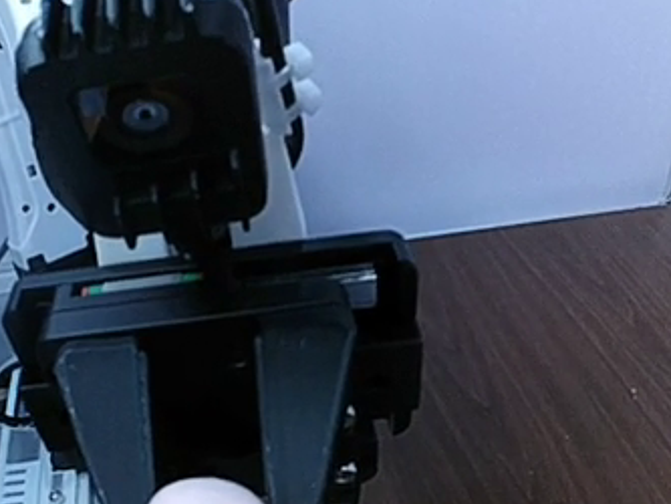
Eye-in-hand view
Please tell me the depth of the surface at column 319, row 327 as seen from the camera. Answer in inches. 5.6
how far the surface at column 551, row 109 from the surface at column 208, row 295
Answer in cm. 71.7
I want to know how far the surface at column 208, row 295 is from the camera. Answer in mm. 149
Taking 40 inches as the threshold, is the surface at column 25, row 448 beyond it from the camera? no
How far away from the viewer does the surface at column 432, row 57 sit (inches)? 28.0
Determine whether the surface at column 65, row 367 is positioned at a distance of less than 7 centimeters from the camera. no
